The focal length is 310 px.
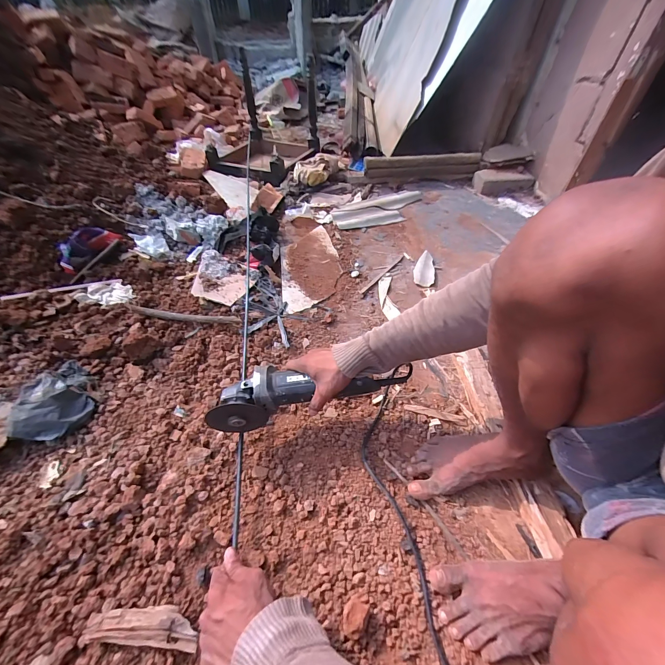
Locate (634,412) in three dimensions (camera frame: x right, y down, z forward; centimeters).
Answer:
(24.4, 6.5, 24.7)

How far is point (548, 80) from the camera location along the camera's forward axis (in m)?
1.062

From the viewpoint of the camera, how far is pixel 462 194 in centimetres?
123.0

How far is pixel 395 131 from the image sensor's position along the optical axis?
1.374 m

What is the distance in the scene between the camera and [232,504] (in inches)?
19.55

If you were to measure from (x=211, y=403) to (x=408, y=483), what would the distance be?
39.9 cm

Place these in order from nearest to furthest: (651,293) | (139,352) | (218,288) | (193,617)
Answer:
1. (651,293)
2. (193,617)
3. (139,352)
4. (218,288)

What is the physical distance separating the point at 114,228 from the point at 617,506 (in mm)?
1190

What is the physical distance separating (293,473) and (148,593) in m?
0.243

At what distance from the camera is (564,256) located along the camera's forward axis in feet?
0.633

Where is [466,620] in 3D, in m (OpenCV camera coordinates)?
(0.180, 0.386, 0.409)

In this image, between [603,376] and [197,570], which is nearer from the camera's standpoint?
[603,376]

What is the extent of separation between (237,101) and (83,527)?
8.088 ft

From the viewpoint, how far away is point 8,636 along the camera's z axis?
1.251ft

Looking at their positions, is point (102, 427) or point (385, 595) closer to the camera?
point (385, 595)

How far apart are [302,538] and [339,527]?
0.197ft

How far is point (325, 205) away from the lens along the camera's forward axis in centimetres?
115.1

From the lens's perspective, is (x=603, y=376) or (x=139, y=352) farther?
(x=139, y=352)

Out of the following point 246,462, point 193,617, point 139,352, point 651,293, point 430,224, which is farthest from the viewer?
point 430,224

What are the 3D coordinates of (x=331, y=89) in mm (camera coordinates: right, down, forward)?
(-9, -1715, 2159)

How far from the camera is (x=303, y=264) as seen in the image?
0.930 metres

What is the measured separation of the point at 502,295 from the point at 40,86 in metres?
1.989

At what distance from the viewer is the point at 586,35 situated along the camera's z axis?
0.927 m
